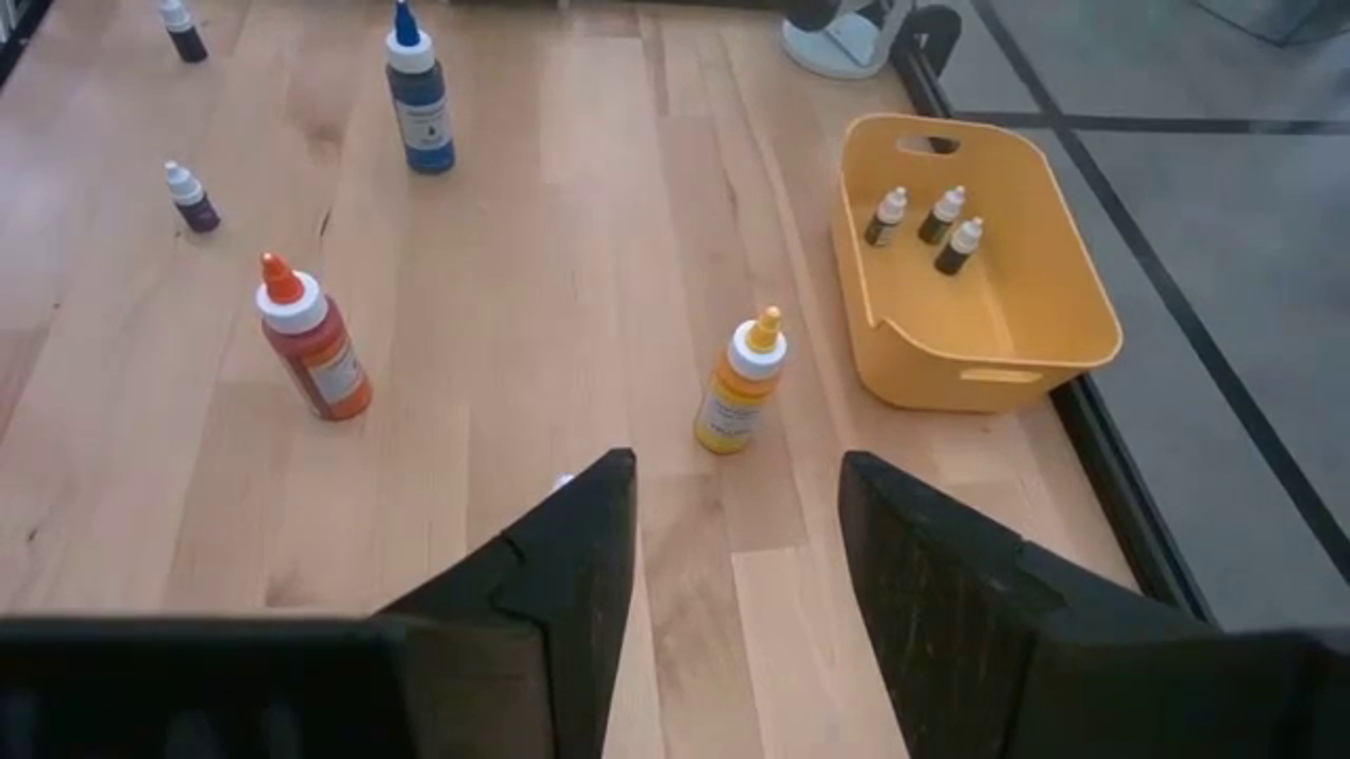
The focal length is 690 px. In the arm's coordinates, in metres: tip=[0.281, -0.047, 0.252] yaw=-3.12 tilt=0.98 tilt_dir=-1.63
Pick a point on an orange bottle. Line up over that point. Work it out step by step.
Orange bottle: pixel (739, 391)
Going straight down, the gripper lands at: (624, 732)
Offset right in the image ≈ 0.046 m
Offset up in the image ≈ 0.146 m
Image right, in the arm's axes = (cos(yaw), sin(yaw)) = (cos(-3.12), sin(-3.12)) = (-1.000, -0.022)
Image up, in the arm's axes = (-sin(yaw), cos(yaw)) = (0.022, -1.000)
Move = offset right · image right + offset up · image up = 0.046 · (-1.000, -0.022) + 0.146 · (0.022, -1.000) = (-0.043, -0.147) m
Target = tip + move = (0.281, -0.047) + (-0.043, -0.147) = (0.238, -0.194) m
Distance to move = √((-0.043)² + (-0.147)²) = 0.153 m
Lined up before moving (within 0.02 m)? 0.153 ≥ 0.02, so no
